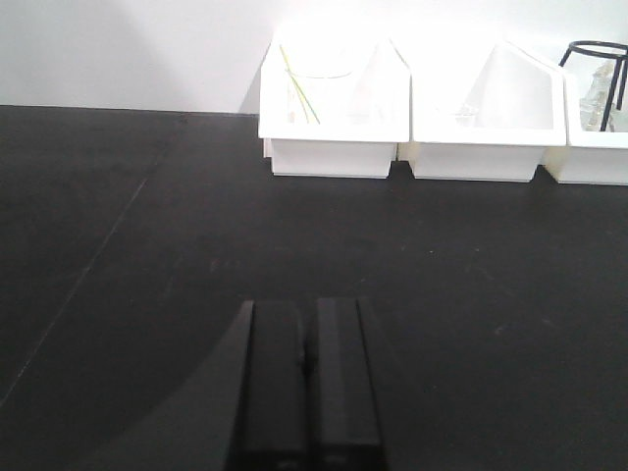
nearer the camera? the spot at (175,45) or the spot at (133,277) the spot at (133,277)
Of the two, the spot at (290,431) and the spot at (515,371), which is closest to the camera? the spot at (290,431)
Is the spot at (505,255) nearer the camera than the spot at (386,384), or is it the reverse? the spot at (386,384)
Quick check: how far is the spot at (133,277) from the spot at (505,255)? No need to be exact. approximately 31 centimetres
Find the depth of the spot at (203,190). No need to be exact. approximately 50 centimetres
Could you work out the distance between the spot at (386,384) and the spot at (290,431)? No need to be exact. approximately 2 centimetres
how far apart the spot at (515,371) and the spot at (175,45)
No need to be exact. approximately 58 centimetres
